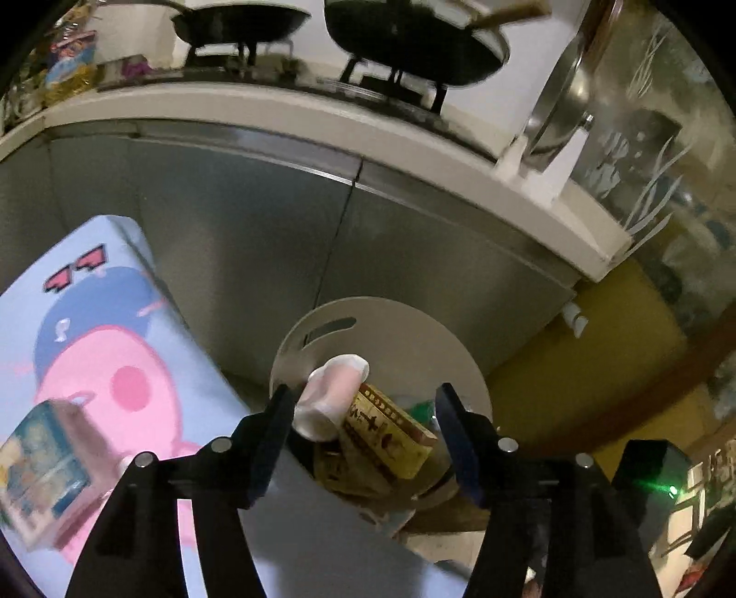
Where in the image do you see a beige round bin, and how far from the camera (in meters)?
(414, 317), 0.310 meters

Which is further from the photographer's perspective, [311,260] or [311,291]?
[311,291]

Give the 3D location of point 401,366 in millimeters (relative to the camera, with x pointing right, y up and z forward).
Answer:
(46, -61, 335)

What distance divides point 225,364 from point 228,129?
0.59 metres

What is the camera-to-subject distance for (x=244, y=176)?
12.18 inches

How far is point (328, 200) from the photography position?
0.32 m

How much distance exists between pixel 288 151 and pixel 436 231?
204mm

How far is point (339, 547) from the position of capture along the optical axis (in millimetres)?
121

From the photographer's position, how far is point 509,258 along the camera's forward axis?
1.094ft

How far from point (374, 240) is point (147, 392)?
30.3 cm

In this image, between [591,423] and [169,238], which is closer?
[591,423]

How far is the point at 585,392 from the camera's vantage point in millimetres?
301

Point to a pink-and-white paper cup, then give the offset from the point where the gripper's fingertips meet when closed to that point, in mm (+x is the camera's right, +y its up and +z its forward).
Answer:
[331, 395], offset (-31, -42, 135)

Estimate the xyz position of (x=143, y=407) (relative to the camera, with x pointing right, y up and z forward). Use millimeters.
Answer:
(-138, -58, 130)

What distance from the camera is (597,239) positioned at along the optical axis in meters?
0.31

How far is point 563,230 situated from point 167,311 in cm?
42.1

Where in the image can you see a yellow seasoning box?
(391,433)

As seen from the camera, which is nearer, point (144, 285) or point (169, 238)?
point (144, 285)

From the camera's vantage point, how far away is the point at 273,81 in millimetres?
271

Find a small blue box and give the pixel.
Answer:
[41,465]

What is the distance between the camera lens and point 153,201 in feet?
1.13
